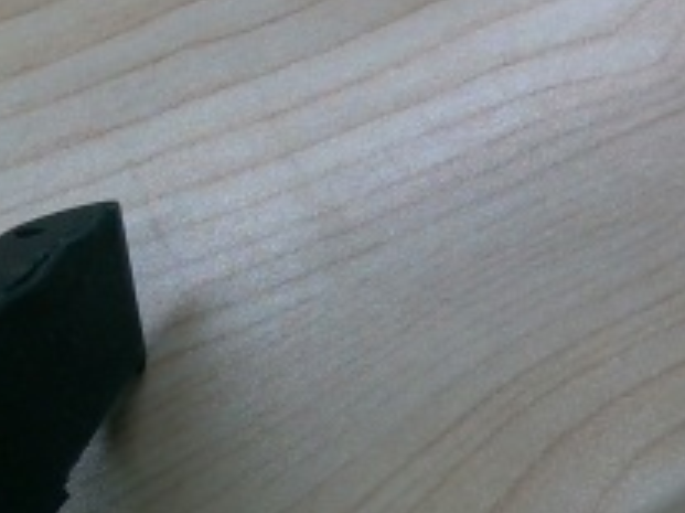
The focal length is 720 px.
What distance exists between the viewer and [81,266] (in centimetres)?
7.7

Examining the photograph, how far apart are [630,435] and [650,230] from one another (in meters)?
0.03

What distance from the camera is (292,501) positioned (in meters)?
0.09

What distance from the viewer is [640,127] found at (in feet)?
0.34

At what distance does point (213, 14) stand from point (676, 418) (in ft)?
0.31

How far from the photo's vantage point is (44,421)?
0.07 metres

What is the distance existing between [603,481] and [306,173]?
0.194 ft

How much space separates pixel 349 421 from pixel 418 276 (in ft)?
0.07

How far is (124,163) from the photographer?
0.11 m

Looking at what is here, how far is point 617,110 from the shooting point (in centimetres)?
10.5

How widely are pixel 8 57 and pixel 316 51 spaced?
4.9cm

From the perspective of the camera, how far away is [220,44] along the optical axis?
0.12 m

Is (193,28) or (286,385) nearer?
(286,385)

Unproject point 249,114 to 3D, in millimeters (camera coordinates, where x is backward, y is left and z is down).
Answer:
(-112, 14, -22)

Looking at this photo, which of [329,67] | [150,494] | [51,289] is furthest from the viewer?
[329,67]

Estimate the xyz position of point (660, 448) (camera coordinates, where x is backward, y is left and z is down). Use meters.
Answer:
(-0.087, -0.041, 0.025)

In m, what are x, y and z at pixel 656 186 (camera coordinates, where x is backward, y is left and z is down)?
(-0.100, -0.046, -0.010)

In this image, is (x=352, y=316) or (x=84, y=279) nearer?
(x=84, y=279)

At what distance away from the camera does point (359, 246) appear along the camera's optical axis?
0.335ft

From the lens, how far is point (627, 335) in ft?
0.30

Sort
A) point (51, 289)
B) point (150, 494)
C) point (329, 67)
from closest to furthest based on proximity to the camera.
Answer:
point (51, 289) → point (150, 494) → point (329, 67)

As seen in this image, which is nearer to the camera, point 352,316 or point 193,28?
point 352,316
